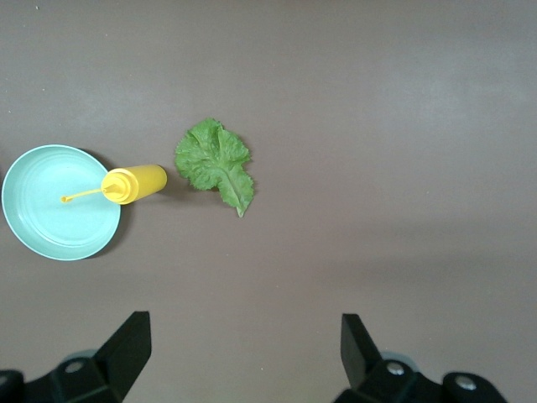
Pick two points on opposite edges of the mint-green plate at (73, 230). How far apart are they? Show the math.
Real size ≈ 19.8 cm
Edges: (38, 146), (80, 258)
Apparent size = √((80 - 38)² + (258 - 146)²) = 120 px
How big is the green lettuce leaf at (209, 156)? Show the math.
Real size ≈ 14.1 cm
Edges: (182, 139), (253, 184)
Apparent size = √((253 - 182)² + (184 - 139)²) = 84 px
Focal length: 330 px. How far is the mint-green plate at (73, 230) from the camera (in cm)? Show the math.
Distance = focal length · real size / apparent size = 330 · 19.8 / 120 = 54.5 cm
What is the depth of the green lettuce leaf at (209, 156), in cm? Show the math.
Distance = focal length · real size / apparent size = 330 · 14.1 / 84 = 55.4 cm
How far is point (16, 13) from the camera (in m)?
0.52
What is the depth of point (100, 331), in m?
0.61
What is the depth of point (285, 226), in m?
0.57
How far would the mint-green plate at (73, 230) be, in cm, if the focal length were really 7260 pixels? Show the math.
Distance = focal length · real size / apparent size = 7260 · 19.8 / 120 = 1197.9 cm
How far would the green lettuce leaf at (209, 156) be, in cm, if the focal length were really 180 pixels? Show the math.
Distance = focal length · real size / apparent size = 180 · 14.1 / 84 = 30.2 cm
